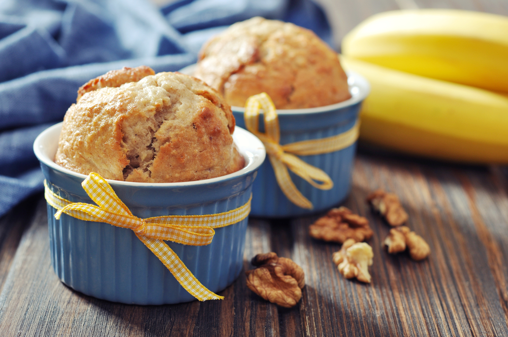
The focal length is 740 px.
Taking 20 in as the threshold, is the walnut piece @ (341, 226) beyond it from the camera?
No.
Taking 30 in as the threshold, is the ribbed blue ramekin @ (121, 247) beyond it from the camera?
No.
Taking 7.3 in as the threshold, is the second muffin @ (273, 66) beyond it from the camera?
Yes.
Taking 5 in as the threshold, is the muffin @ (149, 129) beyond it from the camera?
Yes.
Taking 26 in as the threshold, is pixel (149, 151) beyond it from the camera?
No.
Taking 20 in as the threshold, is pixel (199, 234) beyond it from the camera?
No.
